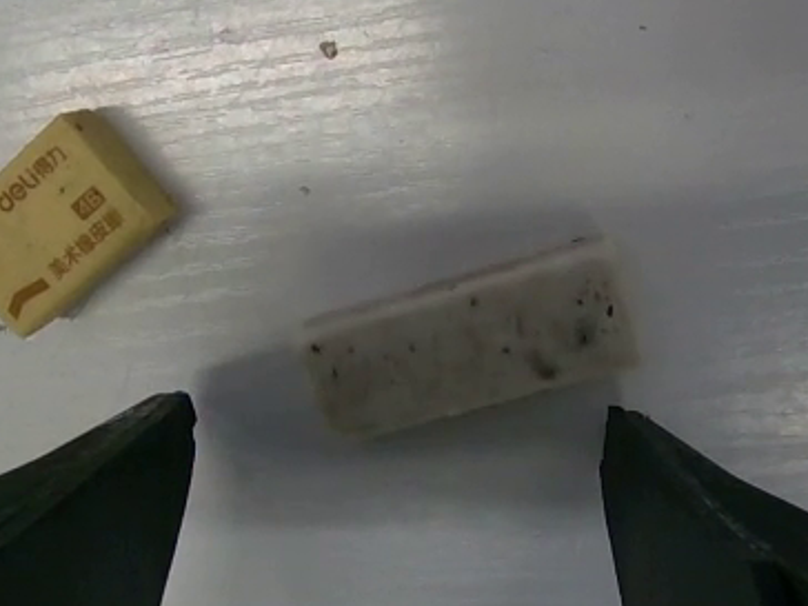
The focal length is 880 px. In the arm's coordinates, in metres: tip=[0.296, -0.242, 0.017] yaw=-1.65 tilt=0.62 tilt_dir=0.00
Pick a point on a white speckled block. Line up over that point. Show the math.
White speckled block: at (511, 329)
Spot straight below the gripper: (390, 422)
Offset right in the image ≈ 0.021 m
Offset up in the image ≈ 0.018 m
Image right, in the arm's axes = (cos(yaw), sin(yaw)) = (cos(-1.65), sin(-1.65)) = (-0.079, -0.997)
Image up, in the arm's axes = (-sin(yaw), cos(yaw)) = (0.997, -0.079)
Move = offset right × image right + offset up × image up = 0.021 × (-0.079, -0.997) + 0.018 × (0.997, -0.079) = (0.016, -0.022) m
New position = tip + move = (0.296, -0.242) + (0.016, -0.022) = (0.312, -0.264) m
Length of the move = √(0.016² + (-0.022)²) = 0.027 m
Lined up before the move (within 0.02 m)? 0.027 ≥ 0.02, so no
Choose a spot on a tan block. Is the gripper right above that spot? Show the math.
Tan block: at (74, 205)
Spot straight below the gripper: (390, 422)
Offset right in the image ≈ -0.048 m
Offset up in the image ≈ 0.037 m
Image right, in the arm's axes = (cos(yaw), sin(yaw)) = (cos(-1.65), sin(-1.65)) = (-0.079, -0.997)
Image up, in the arm's axes = (-sin(yaw), cos(yaw)) = (0.997, -0.079)
Move = offset right × image right + offset up × image up = -0.048 × (-0.079, -0.997) + 0.037 × (0.997, -0.079) = (0.041, 0.045) m
New position = tip + move = (0.296, -0.242) + (0.041, 0.045) = (0.337, -0.197) m
Length of the move = √(0.041² + 0.045²) = 0.061 m
Lined up (within 0.02 m)? 0.061 ≥ 0.02, so no
